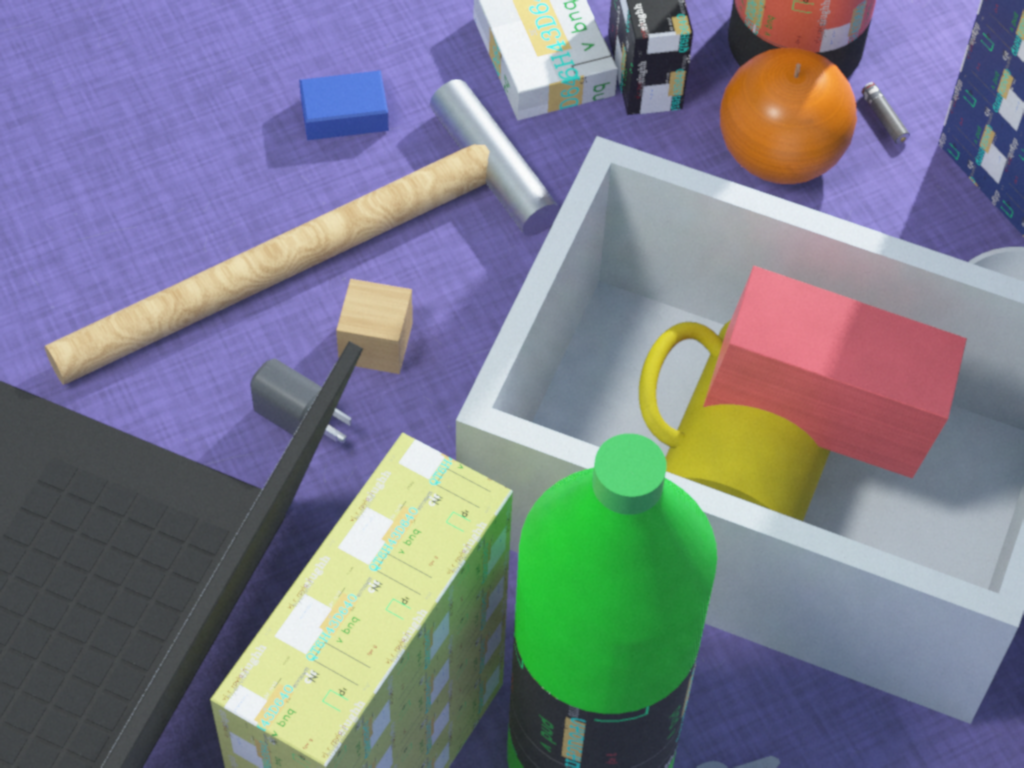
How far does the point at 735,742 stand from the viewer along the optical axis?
3.995 feet

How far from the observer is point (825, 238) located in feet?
4.089

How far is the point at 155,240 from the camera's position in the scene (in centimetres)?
137.8

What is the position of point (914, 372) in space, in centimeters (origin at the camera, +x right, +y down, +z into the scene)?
(21.0, -0.6, 119.6)

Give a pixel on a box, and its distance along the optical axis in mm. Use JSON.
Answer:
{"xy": [651, 52], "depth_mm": 1386}

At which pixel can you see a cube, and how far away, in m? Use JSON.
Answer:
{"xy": [376, 324], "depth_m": 1.307}

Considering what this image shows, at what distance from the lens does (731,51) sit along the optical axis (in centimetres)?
146.4

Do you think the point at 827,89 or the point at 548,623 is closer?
the point at 548,623

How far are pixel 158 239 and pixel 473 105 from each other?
8.22 inches

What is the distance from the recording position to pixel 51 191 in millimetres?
1395

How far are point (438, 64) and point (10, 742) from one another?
516mm

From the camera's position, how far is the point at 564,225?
4.080 ft

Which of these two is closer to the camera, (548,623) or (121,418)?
(548,623)

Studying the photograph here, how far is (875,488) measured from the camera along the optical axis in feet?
4.255

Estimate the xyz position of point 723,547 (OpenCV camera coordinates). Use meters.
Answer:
(0.109, 0.084, 1.176)

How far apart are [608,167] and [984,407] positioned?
26.1 centimetres

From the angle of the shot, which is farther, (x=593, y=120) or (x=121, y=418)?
(x=593, y=120)

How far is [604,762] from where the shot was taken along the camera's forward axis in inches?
43.62
